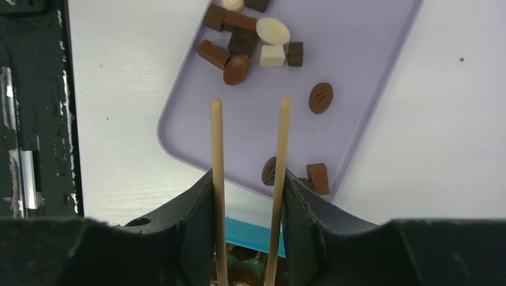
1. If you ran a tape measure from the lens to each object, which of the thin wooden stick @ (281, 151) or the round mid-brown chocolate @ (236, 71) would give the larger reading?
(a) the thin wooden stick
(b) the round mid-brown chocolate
b
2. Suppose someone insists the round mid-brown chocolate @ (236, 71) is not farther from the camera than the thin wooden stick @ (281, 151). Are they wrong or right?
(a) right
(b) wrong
b
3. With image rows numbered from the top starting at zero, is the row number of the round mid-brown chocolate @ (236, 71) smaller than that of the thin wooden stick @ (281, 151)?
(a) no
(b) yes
b
